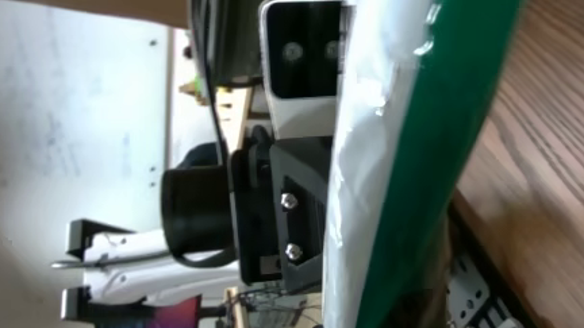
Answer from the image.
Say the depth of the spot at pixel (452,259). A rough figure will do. About 47 centimeters.
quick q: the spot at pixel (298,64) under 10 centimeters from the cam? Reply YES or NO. NO
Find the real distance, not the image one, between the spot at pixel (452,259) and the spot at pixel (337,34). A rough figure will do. My estimate is 35 centimeters.
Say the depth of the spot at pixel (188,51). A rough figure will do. The camera is 246 centimeters from the spot at pixel (188,51).
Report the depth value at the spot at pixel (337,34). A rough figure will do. Looks like 20 centimeters.
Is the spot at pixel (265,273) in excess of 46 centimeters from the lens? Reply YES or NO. NO
